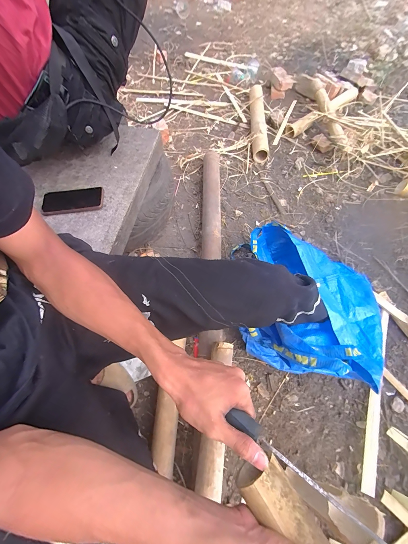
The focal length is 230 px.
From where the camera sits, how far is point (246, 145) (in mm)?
1086

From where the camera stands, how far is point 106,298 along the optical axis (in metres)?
0.313

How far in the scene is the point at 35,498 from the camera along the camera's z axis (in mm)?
228

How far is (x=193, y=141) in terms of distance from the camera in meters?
1.152

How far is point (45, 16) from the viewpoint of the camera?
0.446 metres

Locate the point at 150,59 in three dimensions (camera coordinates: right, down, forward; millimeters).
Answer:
(-329, -1298, 1399)

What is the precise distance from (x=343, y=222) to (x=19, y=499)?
113.0cm

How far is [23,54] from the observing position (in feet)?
1.421

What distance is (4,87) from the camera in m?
0.462

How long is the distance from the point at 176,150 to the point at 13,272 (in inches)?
39.13

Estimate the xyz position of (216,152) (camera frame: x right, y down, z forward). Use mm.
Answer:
(57, -553, 1056)

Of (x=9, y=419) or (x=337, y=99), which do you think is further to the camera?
(x=337, y=99)

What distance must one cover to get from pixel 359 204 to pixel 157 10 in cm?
194.6

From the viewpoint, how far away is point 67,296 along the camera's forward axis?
310 mm

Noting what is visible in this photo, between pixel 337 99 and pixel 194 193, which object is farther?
pixel 337 99

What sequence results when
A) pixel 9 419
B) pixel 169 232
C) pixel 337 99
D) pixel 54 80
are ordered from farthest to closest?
1. pixel 337 99
2. pixel 169 232
3. pixel 54 80
4. pixel 9 419

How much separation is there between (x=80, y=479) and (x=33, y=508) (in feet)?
0.142

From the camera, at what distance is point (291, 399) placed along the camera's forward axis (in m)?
0.674

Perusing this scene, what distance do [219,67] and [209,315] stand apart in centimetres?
160.7

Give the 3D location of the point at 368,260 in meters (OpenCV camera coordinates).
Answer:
(0.630, -0.042, 0.876)

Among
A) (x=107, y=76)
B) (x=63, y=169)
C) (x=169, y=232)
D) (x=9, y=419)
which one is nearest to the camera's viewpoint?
(x=9, y=419)

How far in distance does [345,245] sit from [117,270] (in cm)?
89.8
